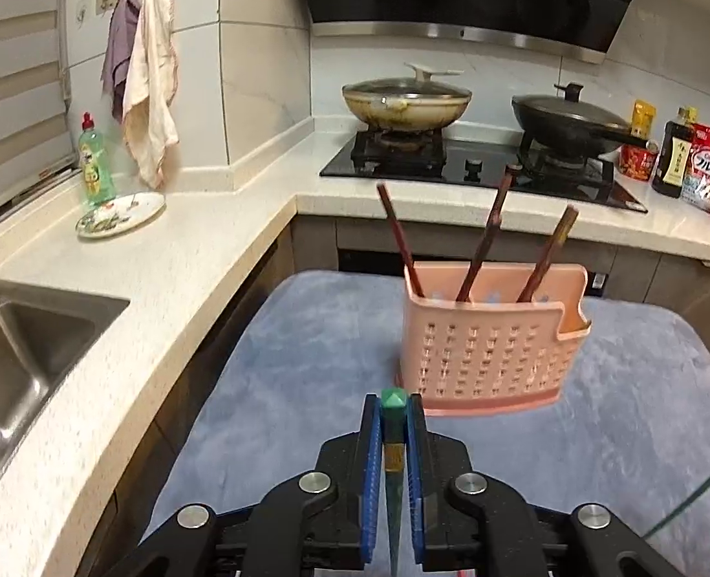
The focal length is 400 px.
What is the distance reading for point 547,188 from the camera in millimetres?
798

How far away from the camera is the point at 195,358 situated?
470mm

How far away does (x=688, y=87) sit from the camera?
867 millimetres

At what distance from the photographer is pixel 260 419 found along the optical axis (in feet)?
1.28

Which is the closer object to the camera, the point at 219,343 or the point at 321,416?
the point at 321,416

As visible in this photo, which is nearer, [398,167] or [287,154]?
[398,167]

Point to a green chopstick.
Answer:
(394, 468)

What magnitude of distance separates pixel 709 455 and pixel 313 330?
0.53 meters

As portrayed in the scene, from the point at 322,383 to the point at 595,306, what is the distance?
1.429 feet

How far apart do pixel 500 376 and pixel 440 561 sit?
32.8 cm

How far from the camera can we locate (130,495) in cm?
32.0

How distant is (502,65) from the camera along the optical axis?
1029 millimetres

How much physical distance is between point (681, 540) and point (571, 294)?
29.3 cm

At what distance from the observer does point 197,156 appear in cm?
76.1

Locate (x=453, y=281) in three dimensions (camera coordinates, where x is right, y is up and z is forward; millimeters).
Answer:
(94, 7, 371)

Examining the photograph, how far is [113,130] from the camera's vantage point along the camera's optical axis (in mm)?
746

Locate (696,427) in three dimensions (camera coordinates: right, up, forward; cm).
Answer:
(41.7, -17.1, 33.2)
